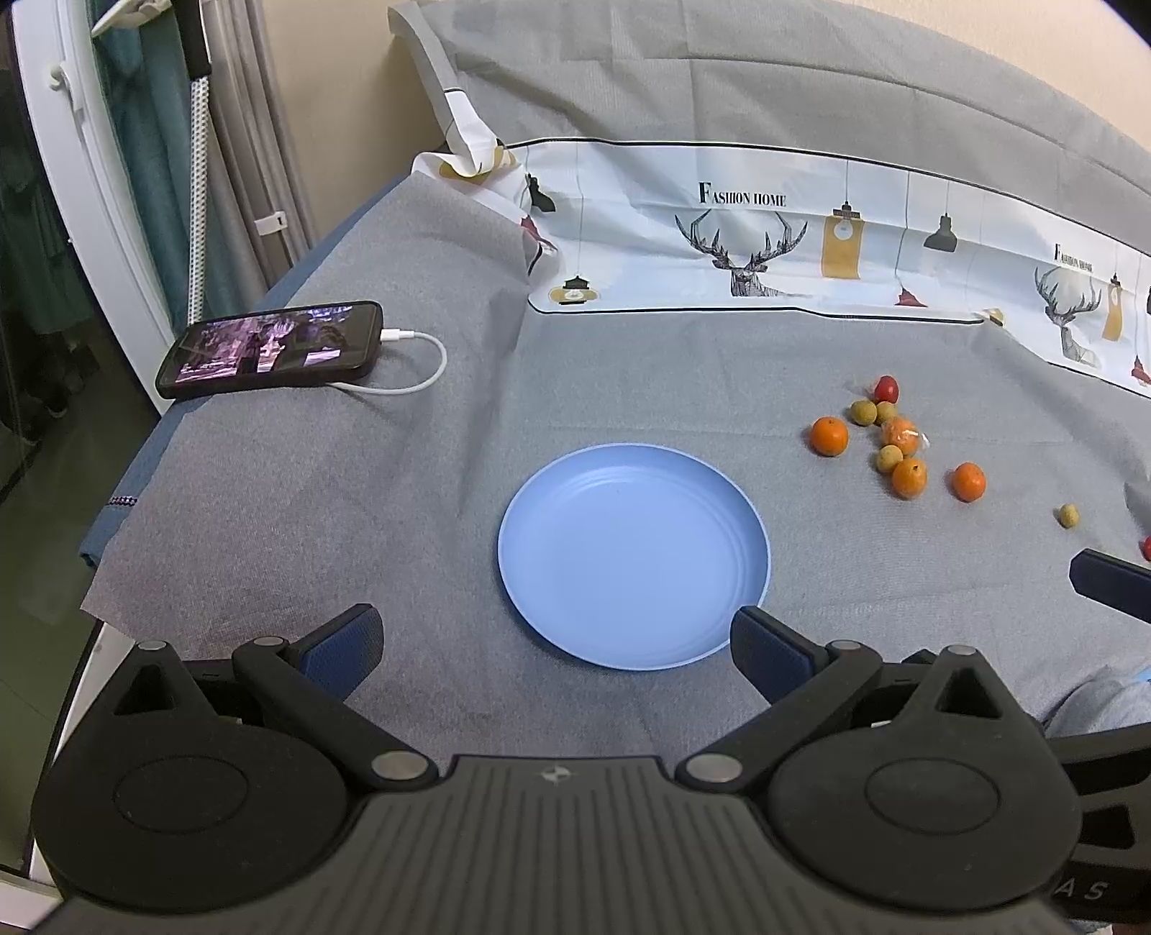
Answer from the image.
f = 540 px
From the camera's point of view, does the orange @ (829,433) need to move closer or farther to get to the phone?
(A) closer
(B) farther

A

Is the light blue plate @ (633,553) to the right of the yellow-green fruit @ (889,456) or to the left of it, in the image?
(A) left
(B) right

A

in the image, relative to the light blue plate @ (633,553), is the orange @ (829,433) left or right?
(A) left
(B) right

B

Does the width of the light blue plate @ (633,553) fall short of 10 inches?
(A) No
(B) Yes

B

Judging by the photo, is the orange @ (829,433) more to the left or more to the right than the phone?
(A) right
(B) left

A

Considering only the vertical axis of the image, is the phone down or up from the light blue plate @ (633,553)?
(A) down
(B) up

B

